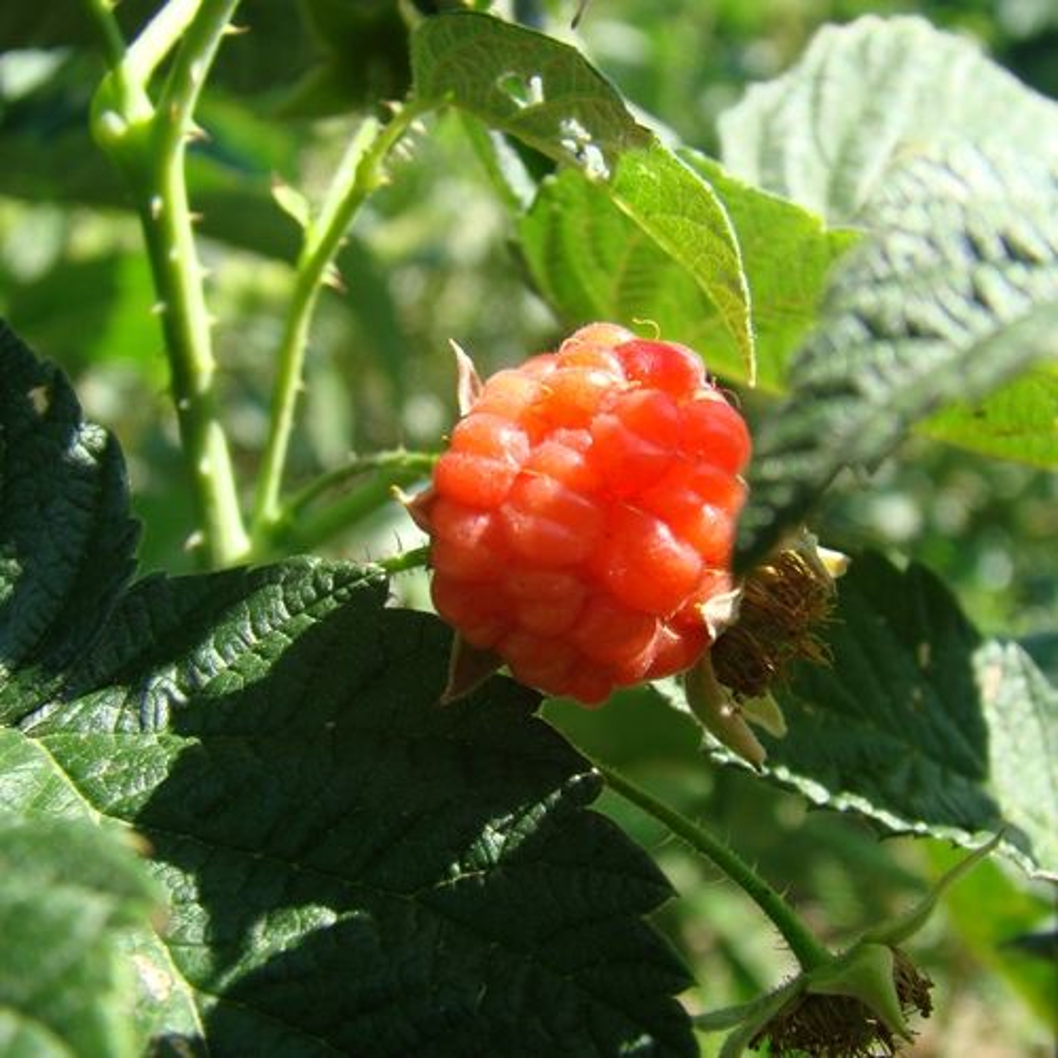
<question>How far away does the thorny stem at pixel column 309, row 284 sit from the point where this was shot?</question>
<answer>15.4 centimeters.</answer>
<question>Not the pixel distance, the real one: how far is the leaf stalk at pixel column 728, row 868 from the thorny stem at pixel column 309, row 284?</question>
<answer>4.0 centimeters.</answer>
<question>Estimate how far from the lens the green leaf at pixel column 587, row 140 is.</question>
<answer>14.4 centimeters.</answer>
<question>Measure how much further back pixel column 532, row 183 is relative to the leaf stalk at pixel column 728, row 868.</question>
<answer>3.5 centimeters.</answer>
